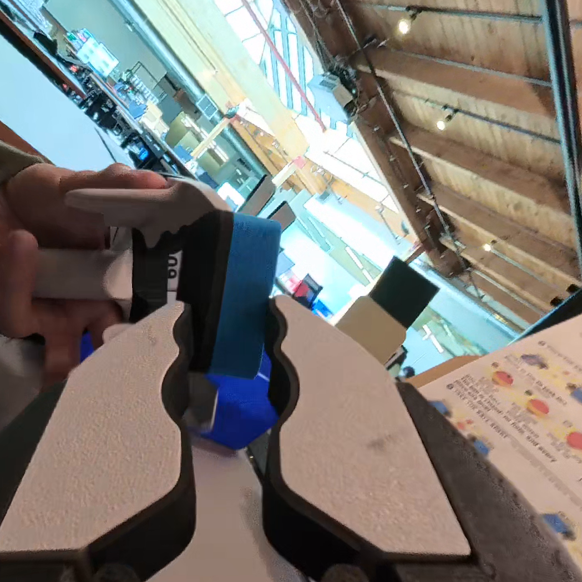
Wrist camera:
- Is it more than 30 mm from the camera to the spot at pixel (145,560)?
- Yes.
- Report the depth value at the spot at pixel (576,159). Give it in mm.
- Roughly 3899 mm.
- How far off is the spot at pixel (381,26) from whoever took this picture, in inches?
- Roughly 211.5 in.
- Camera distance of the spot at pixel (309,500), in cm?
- Roughly 6.8 cm.
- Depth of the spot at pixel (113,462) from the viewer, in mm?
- Roughly 70 mm.
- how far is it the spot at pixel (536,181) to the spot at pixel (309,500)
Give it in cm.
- Roughly 587.0 cm.
